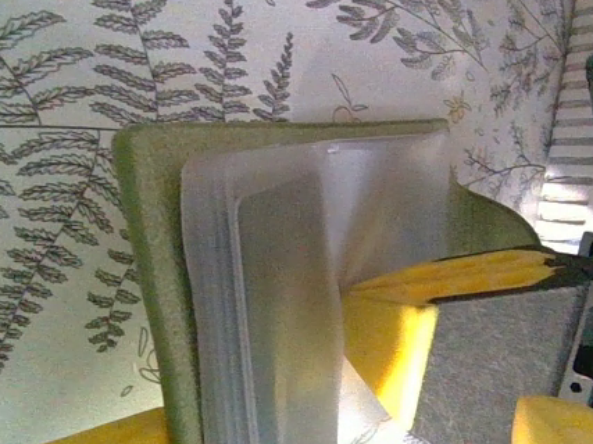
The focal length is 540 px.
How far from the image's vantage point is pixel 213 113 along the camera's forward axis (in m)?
0.137

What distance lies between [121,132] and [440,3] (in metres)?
0.137

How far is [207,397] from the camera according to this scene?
3.78 inches

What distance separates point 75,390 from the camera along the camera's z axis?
4.79 inches

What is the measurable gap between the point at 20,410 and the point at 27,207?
42 mm

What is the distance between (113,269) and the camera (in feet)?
0.408

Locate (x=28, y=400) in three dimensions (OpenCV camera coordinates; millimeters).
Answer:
(-55, 37, 115)

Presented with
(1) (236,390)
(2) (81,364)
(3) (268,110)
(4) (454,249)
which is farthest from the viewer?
(4) (454,249)

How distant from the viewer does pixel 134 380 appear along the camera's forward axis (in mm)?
130

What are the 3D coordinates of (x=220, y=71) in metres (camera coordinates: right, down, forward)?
(-0.019, -0.038, 0.137)

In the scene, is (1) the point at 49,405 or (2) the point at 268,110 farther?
(2) the point at 268,110

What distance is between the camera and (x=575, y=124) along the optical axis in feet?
0.845

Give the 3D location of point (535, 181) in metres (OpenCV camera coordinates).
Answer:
(0.119, -0.020, 0.260)

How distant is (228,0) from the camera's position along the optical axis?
13.7 cm

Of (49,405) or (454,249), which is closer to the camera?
(49,405)

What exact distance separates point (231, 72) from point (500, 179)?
14.6 centimetres

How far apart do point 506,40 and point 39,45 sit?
7.42 inches

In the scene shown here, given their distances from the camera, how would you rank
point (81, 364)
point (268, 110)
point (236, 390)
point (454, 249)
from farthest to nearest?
1. point (454, 249)
2. point (268, 110)
3. point (81, 364)
4. point (236, 390)

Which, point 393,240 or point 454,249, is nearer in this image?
point 393,240

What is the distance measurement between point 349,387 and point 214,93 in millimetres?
102

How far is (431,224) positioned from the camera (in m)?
0.198

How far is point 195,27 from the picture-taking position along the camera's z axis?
13.2 cm

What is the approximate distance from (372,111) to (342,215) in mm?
39
